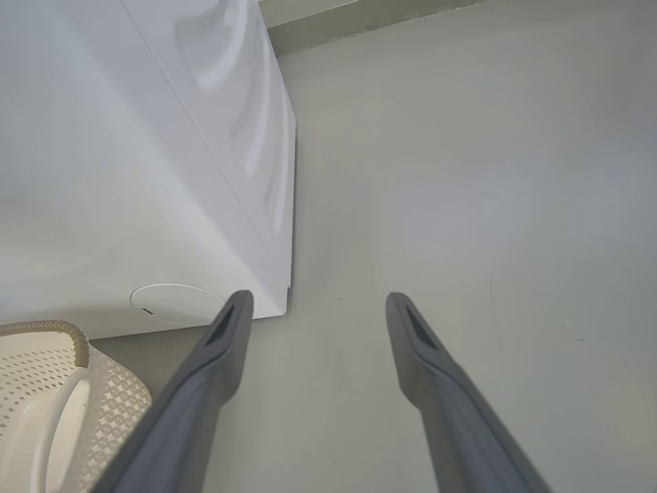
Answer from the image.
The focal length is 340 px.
the spot at pixel column 69, row 470 z-depth:
23.9cm
closer: the spot at pixel column 78, row 462 or the spot at pixel column 156, row 96:
The spot at pixel column 156, row 96
the spot at pixel column 335, row 250 camera depth:
45.6cm
farther item, the spot at pixel column 129, row 139 vs the spot at pixel column 521, row 279:
The spot at pixel column 521, row 279
depth of the spot at pixel column 544, row 283:
36.6cm
true distance the spot at pixel column 521, row 279 to the spot at pixel column 78, row 462:
45.4cm
3D distance between the spot at pixel column 544, row 283 and the spot at pixel column 335, row 250:
24.1cm
